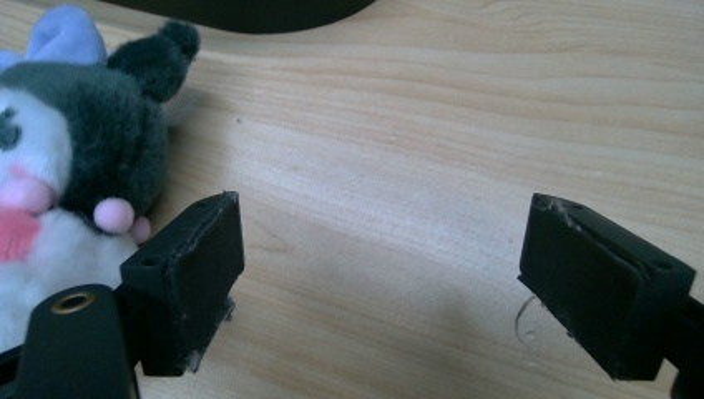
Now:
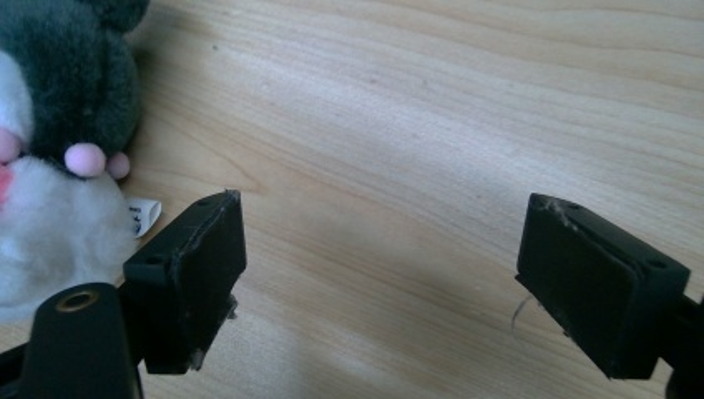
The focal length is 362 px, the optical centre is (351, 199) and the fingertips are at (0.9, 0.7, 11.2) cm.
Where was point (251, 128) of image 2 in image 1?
[274, 189]
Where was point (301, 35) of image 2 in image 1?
[319, 107]
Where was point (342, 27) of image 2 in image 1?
[357, 99]
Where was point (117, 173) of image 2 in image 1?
[138, 237]
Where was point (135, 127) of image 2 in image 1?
[160, 192]
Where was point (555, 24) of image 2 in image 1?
[545, 88]
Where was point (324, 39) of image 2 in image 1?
[340, 109]
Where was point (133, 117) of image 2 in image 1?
[161, 179]
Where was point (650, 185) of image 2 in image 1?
[671, 219]
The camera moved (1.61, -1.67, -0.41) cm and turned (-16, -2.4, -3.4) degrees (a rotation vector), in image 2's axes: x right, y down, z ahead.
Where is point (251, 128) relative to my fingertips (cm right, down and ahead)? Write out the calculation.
Same point in image 1: (274, 189)
Lens distortion: small
Without the rotation = (274, 189) rotated by (16, 2.4, 3.4) degrees = (290, 80)
Disparity in y = 80 − 128 = -48 px
Pixels from centre = 80 − 199 = -119 px
Depth = (focal length × move down − pixels from centre × move ahead) ÷ disparity = (362 × (-1.67) − (-119) × (-0.41)) ÷ (-48) = (-604.54 − 48.79) ÷ (-48) = -653.33 ÷ (-48) = 13.6 cm
Right of the camera = (x − centre x) × depth ÷ focal length = (251 − 351) × 13.6 ÷ 362 = -3.8 cm
Down from the camera = (y − centre y) × depth ÷ focal length = (128 − 199) × 13.6 ÷ 362 = -2.7 cm
From the fingertips = (right, down, depth) − fingertips = (-3.8, -2.7, 13.6) − (0.9, 0.7, 11.2) = (-4.7, -3.4, 2.4) cm
Would the fingertips close on that exact spot? no
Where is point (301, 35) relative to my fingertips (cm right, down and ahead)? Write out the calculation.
Same point in image 1: (319, 107)
Lens distortion: small
Without the rotation = (319, 107) rotated by (16, 2.4, 3.4) degrees = (341, -13)
Disparity in y = -13 − 35 = -48 px
Pixels from centre = -13 − 199 = -212 px
Depth = (focal length × move down − pixels from centre × move ahead) ÷ disparity = (362 × (-1.67) − (-212) × (-0.41)) ÷ (-48) = (-604.54 − 86.92) ÷ (-48) = -691.46 ÷ (-48) = 14.4 cm
Right of the camera = (x − centre x) × depth ÷ focal length = (301 − 351) × 14.4 ÷ 362 = -2.0 cm
Down from the camera = (y − centre y) × depth ÷ focal length = (35 − 199) × 14.4 ÷ 362 = -6.5 cm
From the fingertips = (right, down, depth) − fingertips = (-2.0, -6.5, 14.4) − (0.9, 0.7, 11.2) = (-2.9, -7.2, 3.2) cm
Would the fingertips close on that exact spot? no
